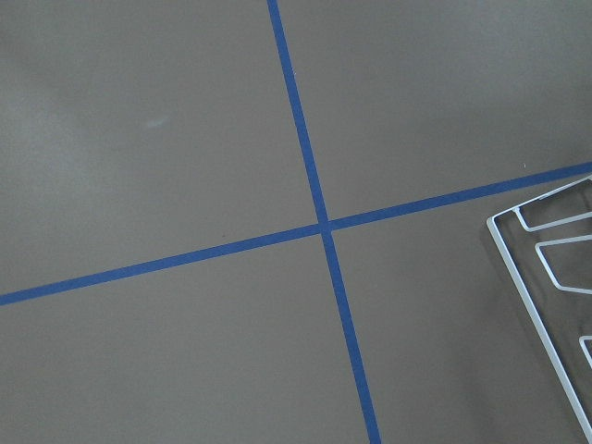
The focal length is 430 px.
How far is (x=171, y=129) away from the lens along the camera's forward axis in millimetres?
441

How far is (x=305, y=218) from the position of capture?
418 millimetres

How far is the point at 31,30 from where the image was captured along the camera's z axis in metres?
0.467

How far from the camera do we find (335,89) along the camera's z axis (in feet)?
1.433

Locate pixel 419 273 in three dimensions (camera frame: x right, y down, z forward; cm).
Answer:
(11.6, 4.7, 40.5)

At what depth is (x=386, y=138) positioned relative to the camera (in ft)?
1.397

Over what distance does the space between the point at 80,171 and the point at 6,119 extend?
0.342 ft

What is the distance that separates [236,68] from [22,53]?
237 mm

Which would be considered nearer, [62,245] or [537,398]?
[537,398]

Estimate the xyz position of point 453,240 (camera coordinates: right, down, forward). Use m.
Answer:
(0.149, 0.015, 0.407)

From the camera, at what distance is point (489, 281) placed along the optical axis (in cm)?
39.9

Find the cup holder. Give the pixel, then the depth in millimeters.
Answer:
[515,278], 396 millimeters

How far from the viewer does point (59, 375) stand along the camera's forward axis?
410 millimetres

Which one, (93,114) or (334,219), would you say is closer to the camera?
(334,219)

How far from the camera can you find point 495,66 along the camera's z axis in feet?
1.413

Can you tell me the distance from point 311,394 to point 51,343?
0.255 m

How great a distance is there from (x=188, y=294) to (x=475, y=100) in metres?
0.342

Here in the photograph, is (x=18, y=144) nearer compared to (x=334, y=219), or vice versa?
(x=334, y=219)
